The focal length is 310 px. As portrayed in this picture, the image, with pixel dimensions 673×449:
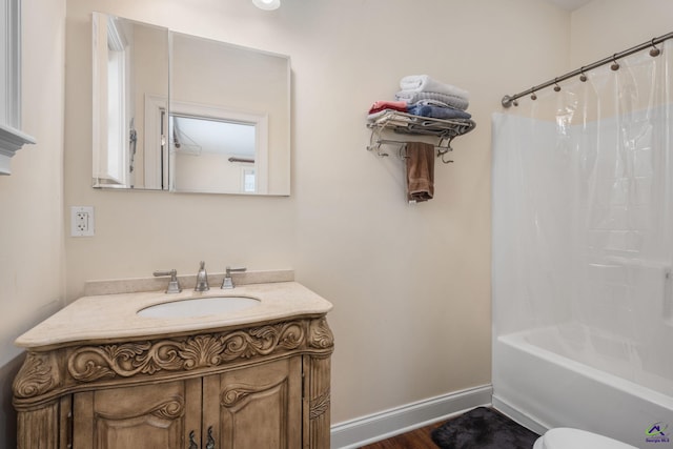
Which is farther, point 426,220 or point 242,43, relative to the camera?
point 426,220

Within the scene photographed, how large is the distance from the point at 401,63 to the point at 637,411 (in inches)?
79.1

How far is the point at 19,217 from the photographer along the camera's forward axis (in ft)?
3.06

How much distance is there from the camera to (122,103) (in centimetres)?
128

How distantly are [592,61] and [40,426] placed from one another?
11.2ft

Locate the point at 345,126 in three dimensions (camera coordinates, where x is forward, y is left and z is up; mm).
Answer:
(1657, -48, 522)

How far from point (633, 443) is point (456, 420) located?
81 centimetres

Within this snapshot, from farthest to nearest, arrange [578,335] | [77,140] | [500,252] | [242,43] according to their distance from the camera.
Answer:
[500,252], [578,335], [242,43], [77,140]

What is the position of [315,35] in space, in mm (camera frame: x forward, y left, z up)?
(1586, 105, 967)

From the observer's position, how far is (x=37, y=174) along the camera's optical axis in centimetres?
102

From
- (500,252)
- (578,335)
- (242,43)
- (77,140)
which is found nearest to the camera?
(77,140)

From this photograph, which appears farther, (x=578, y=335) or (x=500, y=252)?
(x=500, y=252)

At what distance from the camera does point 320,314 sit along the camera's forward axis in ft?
3.53

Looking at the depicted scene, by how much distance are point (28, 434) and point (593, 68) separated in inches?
104

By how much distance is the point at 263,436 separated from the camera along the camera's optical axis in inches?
40.2

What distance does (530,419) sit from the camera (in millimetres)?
1792

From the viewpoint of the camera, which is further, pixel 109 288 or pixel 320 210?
pixel 320 210

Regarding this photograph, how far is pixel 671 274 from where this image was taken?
4.41 feet

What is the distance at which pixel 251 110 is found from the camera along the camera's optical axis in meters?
1.48

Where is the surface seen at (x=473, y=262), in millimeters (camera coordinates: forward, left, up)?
(2037, -900, -248)

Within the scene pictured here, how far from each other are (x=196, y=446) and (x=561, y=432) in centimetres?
133

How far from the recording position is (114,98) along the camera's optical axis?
1.26m

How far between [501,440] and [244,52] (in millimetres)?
2393
